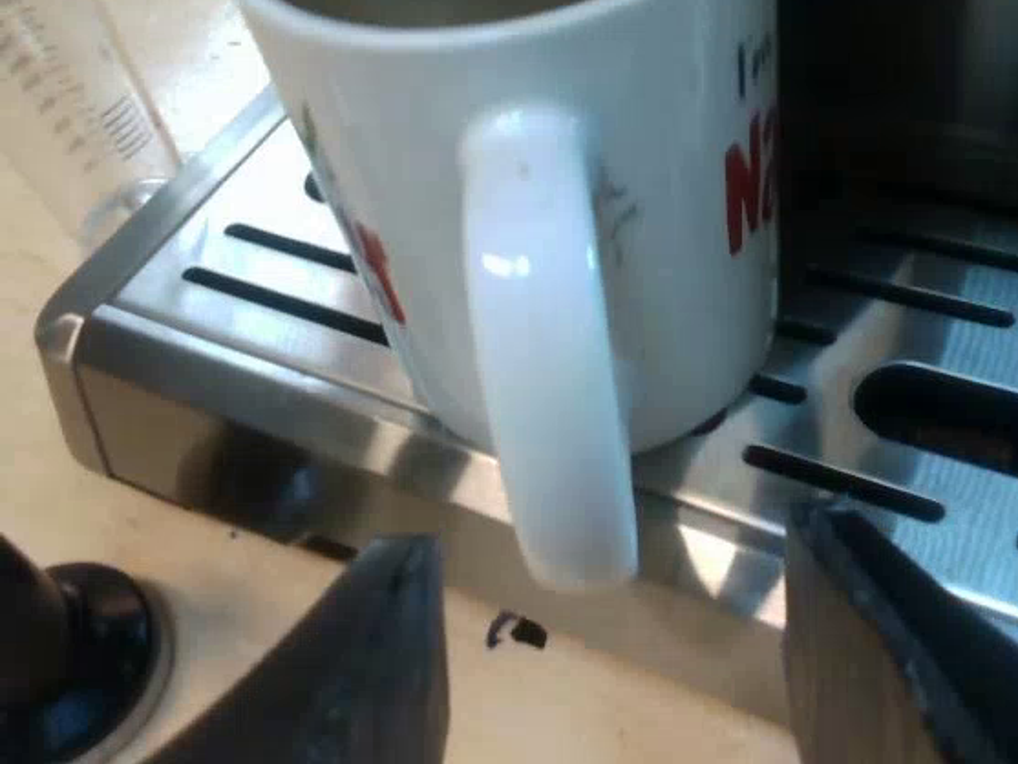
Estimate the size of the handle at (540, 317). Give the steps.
Real size ≈ 6.2 cm
Endpoints: (511, 109), (578, 589)
Size in the image = √((578 - 511)² + (589 - 109)²) = 485 px
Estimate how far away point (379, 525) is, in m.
0.232
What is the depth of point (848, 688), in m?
0.101
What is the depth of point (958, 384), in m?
0.212
